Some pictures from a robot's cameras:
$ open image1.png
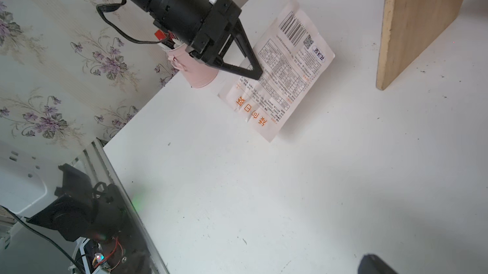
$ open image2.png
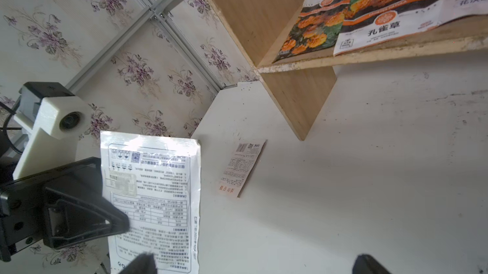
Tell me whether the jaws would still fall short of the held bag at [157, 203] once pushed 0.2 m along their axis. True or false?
false
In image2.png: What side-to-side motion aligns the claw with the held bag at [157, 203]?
left by 0.085 m
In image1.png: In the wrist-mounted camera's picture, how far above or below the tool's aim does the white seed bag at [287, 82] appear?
up by 0.012 m
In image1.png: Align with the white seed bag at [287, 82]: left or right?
right
